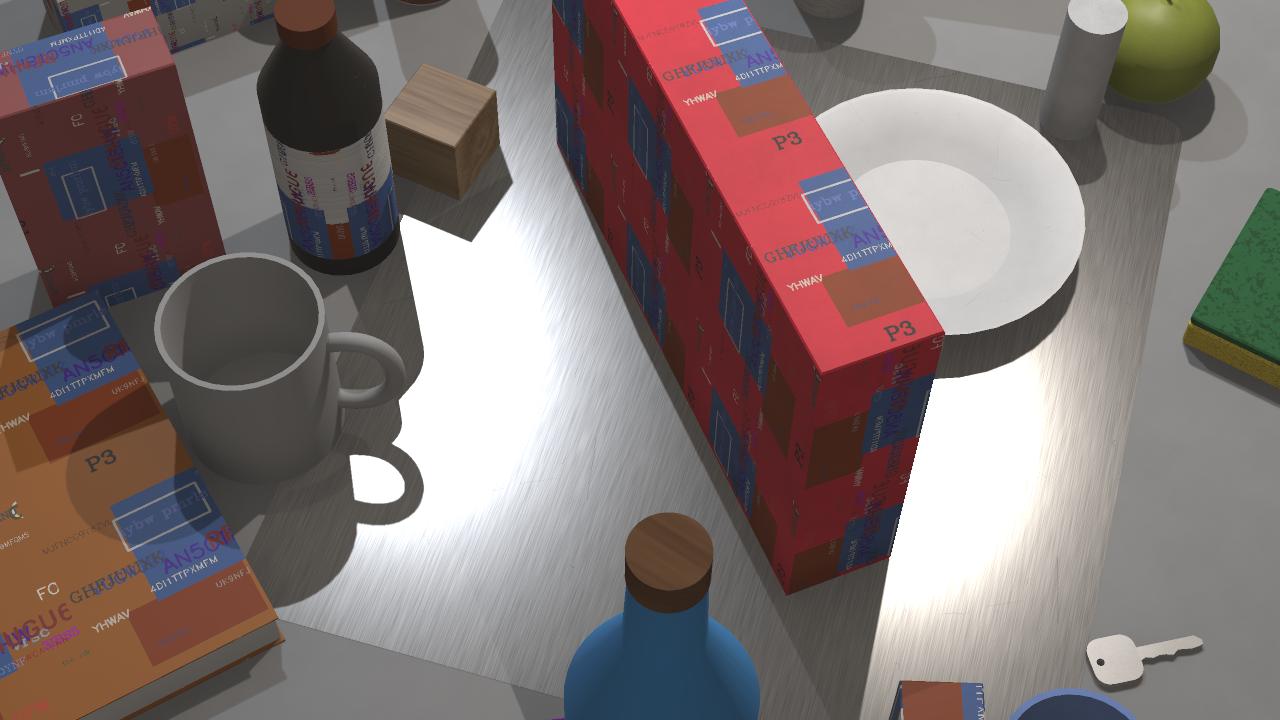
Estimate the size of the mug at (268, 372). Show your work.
Real span ≈ 11.8 cm
Opposite edges: (183, 274), (333, 446)
Apparent span = √((333 − 183)² + (446 − 274)²) = 228 px
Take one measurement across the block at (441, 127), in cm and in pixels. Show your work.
Real span ≈ 6.5 cm
Opposite edges: (419, 183), (462, 77)
Apparent span = √((462 − 419)² + (183 − 77)²) = 114 px
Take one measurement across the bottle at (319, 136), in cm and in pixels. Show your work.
Real span ≈ 6.1 cm
Opposite edges: (268, 144), (385, 127)
Apparent span = √((385 − 268)² + (144 − 127)²) = 118 px
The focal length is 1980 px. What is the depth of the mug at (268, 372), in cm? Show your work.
Depth = focal length × real span ÷ apparent span = 1980 × 11.8 ÷ 228 = 102.5 cm
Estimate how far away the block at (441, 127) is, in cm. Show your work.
Depth = focal length × real span ÷ apparent span = 1980 × 6.5 ÷ 114 = 112.9 cm
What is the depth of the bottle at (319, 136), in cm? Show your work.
Depth = focal length × real span ÷ apparent span = 1980 × 6.1 ÷ 118 = 102.4 cm
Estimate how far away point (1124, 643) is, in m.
0.982
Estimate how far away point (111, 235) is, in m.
1.048
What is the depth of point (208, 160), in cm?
115.3
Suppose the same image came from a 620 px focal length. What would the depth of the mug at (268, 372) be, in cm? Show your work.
Depth = focal length × real span ÷ apparent span = 620 × 11.8 ÷ 228 = 32.1 cm
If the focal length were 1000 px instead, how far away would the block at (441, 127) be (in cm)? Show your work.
Depth = focal length × real span ÷ apparent span = 1000 × 6.5 ÷ 114 = 57.0 cm
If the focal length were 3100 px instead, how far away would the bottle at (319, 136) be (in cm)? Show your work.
Depth = focal length × real span ÷ apparent span = 3100 × 6.1 ÷ 118 = 160.3 cm
